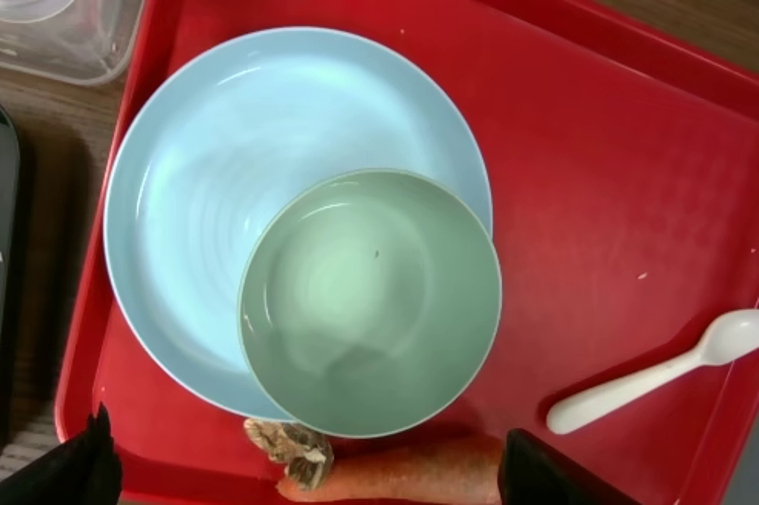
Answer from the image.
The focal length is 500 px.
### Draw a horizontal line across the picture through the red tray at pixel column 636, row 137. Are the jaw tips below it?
yes

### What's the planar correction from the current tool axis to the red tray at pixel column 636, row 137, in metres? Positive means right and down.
[0.184, -0.020]

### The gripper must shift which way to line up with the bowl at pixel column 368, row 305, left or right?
right

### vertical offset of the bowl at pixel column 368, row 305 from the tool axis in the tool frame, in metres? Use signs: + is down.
0.057

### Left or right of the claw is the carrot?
right

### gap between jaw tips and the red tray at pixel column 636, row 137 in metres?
0.284

